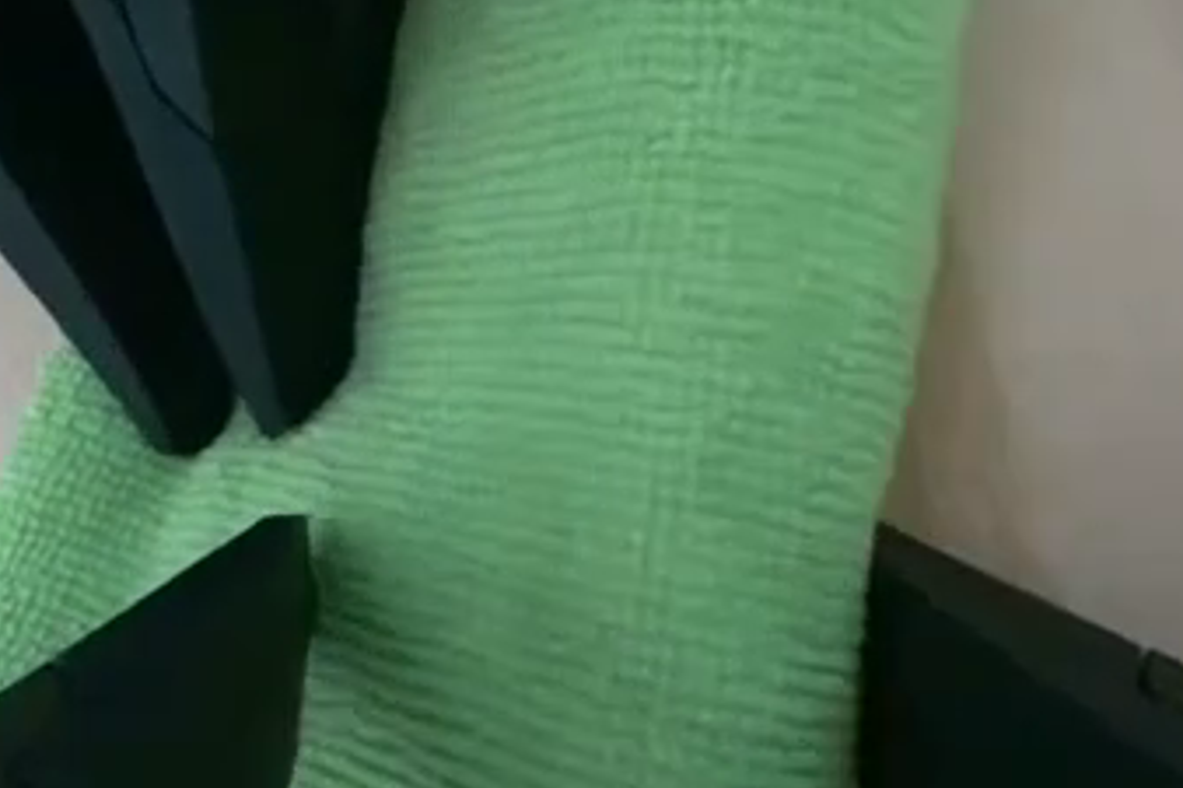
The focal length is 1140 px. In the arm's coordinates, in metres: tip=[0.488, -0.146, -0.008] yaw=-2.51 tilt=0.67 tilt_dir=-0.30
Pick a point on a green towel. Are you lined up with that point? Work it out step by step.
Green towel: pixel (586, 467)
Going straight down, the gripper lands at: (565, 571)
Error right in the image ≈ 0.007 m
Error up in the image ≈ 0.008 m
Image right, in the arm's axes = (cos(yaw), sin(yaw)) = (cos(-2.51), sin(-2.51)) = (-0.807, -0.590)
Image up, in the arm's axes = (-sin(yaw), cos(yaw)) = (0.590, -0.807)
Move = error right * image right + error up * image up = 0.007 * (-0.807, -0.590) + 0.008 * (0.590, -0.807) = (-0.001, -0.011) m
New position = tip + move = (0.488, -0.146) + (-0.001, -0.011) = (0.487, -0.157) m
Distance to move = sqrt((-0.001)^2 + (-0.011)^2) = 0.011 m
Lined up (within 0.02 m)? 0.011 < 0.02, so yes
